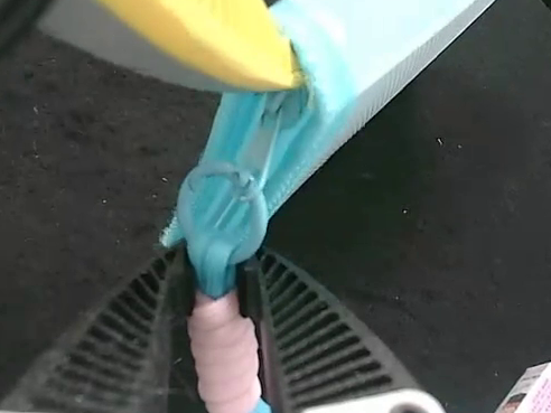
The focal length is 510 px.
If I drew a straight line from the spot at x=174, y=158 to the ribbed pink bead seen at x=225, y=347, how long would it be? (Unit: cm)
Approx. 11.5 cm.
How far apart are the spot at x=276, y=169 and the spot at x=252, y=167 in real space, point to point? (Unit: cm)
Approx. 0.6 cm.
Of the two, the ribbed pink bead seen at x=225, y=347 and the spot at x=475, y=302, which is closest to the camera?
The ribbed pink bead seen at x=225, y=347.
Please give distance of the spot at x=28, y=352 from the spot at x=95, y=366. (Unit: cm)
Approx. 10.4 cm.
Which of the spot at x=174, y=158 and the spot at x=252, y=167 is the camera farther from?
The spot at x=174, y=158.
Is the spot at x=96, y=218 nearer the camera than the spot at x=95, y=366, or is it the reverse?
The spot at x=95, y=366.
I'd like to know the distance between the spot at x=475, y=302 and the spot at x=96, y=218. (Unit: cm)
Approx. 18.2 cm.
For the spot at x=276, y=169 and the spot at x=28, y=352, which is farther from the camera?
The spot at x=28, y=352.
